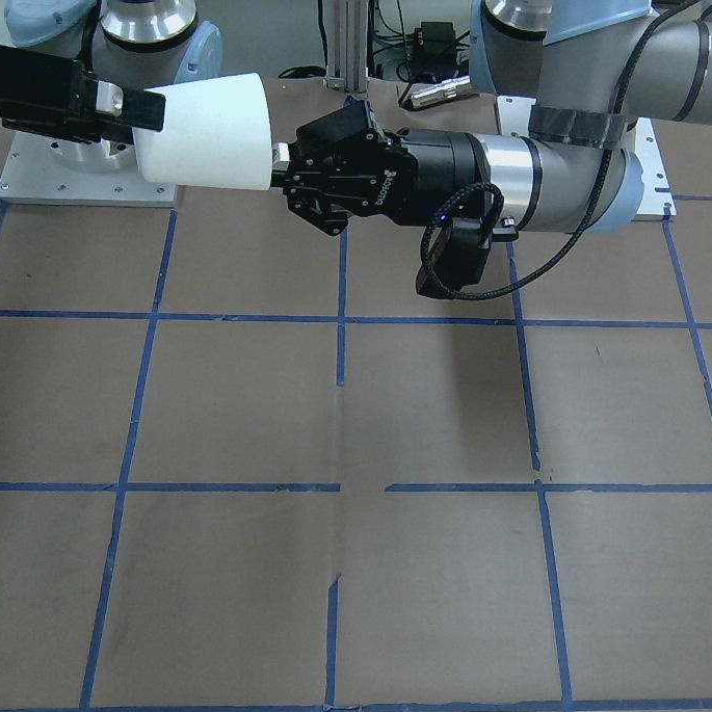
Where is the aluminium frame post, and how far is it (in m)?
(347, 21), 1.092 m
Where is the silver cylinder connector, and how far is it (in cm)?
(451, 88), 118.5 cm
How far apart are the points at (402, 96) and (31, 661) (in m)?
0.944
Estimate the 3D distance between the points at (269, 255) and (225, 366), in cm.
18.7
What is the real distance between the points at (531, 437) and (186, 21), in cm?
65.6
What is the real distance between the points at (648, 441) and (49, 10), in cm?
90.3
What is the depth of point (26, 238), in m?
1.016
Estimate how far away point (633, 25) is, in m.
0.545
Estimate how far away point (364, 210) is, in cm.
58.8
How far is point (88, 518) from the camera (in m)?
0.820
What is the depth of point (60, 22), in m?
0.882
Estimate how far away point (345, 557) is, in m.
0.808
